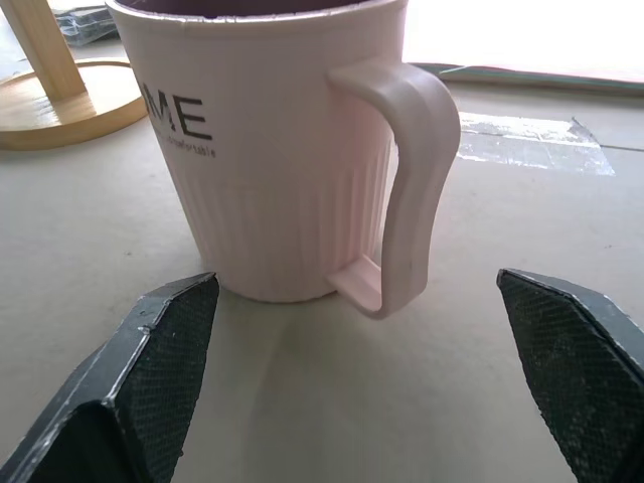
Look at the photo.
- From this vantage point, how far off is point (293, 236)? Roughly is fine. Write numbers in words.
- Five inches.
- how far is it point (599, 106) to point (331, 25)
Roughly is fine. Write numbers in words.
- Ten inches.
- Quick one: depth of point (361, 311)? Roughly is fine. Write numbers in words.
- Five inches.
